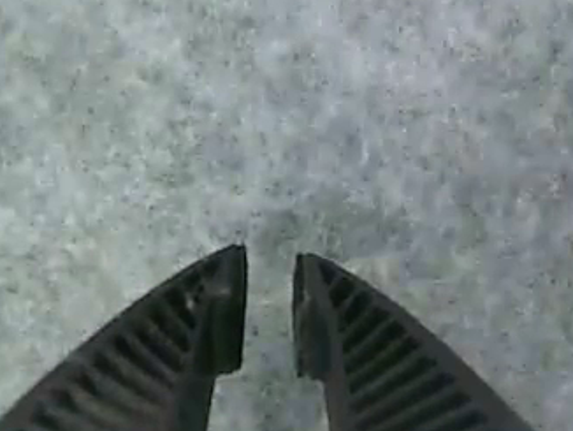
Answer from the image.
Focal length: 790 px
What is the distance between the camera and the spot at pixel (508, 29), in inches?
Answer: Depth: 6 in.
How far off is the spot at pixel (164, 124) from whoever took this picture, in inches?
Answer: The camera is 6 in from the spot at pixel (164, 124).
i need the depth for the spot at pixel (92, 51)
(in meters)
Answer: Estimated at 0.14 m.
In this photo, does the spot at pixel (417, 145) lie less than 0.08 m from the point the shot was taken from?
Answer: no
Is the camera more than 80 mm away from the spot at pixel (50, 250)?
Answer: yes
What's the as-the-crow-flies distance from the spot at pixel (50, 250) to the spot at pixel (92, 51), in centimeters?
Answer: Close to 4 cm.
